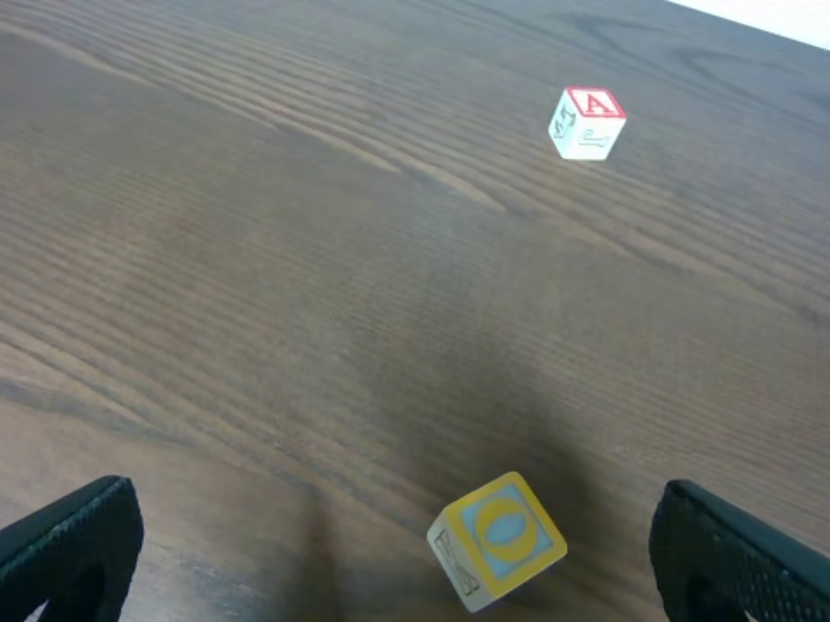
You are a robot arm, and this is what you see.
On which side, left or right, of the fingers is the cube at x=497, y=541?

My answer: right.

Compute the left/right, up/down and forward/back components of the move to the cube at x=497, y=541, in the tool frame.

It's 3.3 centimetres right, 6.5 centimetres down and 5.1 centimetres forward.

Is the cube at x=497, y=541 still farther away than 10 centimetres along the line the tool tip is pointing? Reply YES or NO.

NO

